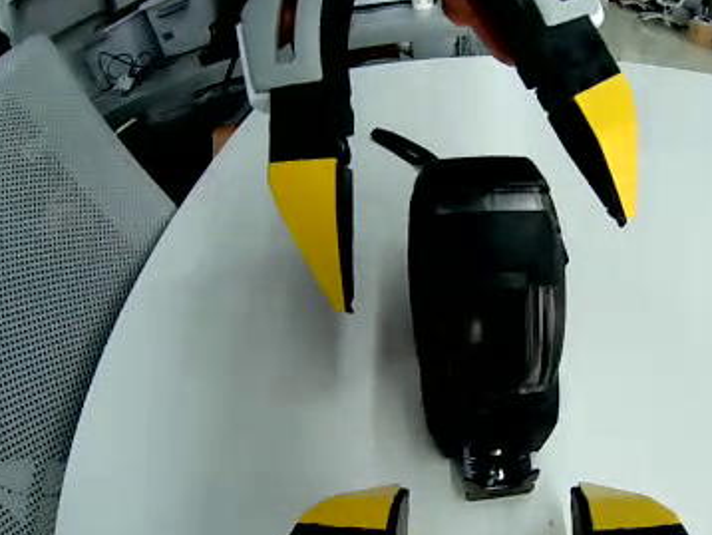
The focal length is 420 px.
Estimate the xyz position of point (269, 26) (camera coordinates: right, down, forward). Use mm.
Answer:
(-29, -68, 107)

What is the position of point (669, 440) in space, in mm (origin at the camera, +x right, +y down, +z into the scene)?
(114, 67, 117)

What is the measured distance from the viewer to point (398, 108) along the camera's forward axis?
36.6 centimetres

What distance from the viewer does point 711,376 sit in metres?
0.13

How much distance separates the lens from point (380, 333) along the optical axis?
18.9 centimetres

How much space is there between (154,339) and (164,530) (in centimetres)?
10.8

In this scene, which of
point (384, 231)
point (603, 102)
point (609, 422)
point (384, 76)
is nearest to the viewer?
point (603, 102)

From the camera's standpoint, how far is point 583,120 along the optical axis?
0.333ft

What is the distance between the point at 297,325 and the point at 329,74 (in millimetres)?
124

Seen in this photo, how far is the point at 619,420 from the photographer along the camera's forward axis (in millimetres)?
130

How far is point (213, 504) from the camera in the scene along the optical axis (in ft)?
0.48

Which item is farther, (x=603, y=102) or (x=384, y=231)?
(x=384, y=231)

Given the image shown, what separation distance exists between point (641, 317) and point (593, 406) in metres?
0.06

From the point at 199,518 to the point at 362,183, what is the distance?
8.64 inches

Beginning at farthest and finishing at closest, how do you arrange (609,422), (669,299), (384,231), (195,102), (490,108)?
(195,102), (490,108), (384,231), (669,299), (609,422)

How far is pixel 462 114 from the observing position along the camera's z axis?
335 mm

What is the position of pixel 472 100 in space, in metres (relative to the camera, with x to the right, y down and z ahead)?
(0.099, -0.155, 0.355)

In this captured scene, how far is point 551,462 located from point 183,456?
0.504 ft

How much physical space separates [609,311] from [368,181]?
175 mm

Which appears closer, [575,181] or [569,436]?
[569,436]

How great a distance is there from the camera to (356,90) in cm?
41.9

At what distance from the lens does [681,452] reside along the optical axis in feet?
0.37

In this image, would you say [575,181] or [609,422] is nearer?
[609,422]
